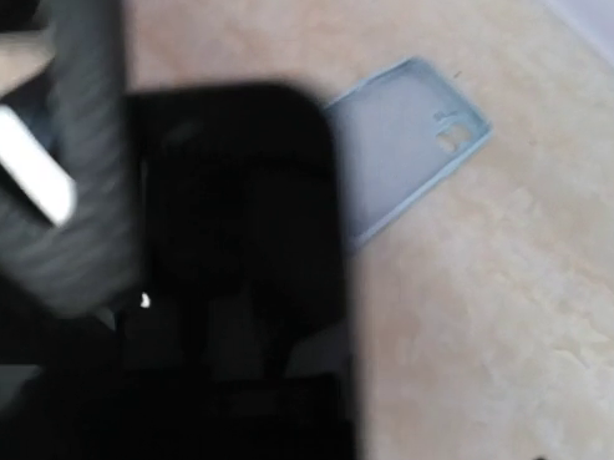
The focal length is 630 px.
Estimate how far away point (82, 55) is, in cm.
9.1
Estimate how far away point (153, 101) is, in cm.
10.4
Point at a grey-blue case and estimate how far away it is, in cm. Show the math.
Position in the image: (409, 136)
Edge pixels: (346, 93), (427, 191)
Span in pixels = √((427 - 346)² + (191 - 93)²) = 127 px
Actual span ≈ 7.8 cm
Depth = focal length · actual span / span in pixels = 630 · 7.8 / 127 = 38.7 cm
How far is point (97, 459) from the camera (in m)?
0.101
